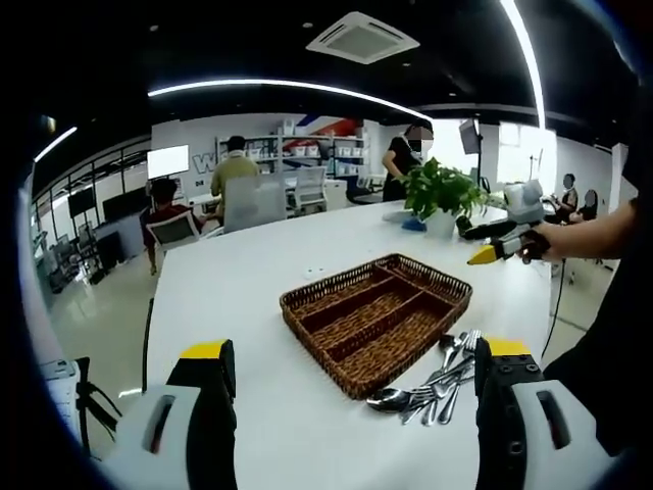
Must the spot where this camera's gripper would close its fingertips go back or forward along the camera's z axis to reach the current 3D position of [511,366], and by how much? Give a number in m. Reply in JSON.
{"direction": "back", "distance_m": 0.064}

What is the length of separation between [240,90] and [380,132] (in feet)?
15.117

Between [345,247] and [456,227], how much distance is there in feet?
1.923

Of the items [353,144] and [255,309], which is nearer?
[255,309]

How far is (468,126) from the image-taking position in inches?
65.95

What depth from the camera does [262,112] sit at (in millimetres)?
4721

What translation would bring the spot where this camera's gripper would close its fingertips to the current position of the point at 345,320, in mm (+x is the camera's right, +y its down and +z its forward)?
(1, 90, 291)

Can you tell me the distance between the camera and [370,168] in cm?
665.5

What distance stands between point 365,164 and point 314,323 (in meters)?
6.732

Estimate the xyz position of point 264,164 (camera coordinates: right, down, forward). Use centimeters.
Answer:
(-230.4, -240.5, 542.9)

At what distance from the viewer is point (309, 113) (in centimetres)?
538.4

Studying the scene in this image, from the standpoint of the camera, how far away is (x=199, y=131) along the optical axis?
394.5 cm

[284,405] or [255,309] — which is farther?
[255,309]

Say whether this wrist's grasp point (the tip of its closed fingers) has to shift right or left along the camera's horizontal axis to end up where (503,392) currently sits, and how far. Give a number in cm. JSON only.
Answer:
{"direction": "right", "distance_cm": 5.9}

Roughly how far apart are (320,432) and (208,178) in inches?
231.67

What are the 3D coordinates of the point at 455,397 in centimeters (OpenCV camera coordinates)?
(16.5, 22.3, 23.5)

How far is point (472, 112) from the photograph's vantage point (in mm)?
3877

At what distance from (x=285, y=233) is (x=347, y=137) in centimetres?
630.8

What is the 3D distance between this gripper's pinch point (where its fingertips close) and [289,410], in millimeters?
216

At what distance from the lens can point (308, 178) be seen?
120.42 inches

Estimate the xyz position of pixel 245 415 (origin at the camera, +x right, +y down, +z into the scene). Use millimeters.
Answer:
(-140, 231, 206)

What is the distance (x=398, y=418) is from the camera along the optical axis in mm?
220

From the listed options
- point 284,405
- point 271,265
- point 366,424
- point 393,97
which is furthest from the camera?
point 393,97

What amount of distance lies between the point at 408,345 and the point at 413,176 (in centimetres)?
72.4

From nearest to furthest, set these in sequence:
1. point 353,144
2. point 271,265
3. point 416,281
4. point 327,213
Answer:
1. point 416,281
2. point 271,265
3. point 327,213
4. point 353,144

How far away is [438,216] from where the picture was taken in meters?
0.862

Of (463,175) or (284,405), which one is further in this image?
(463,175)
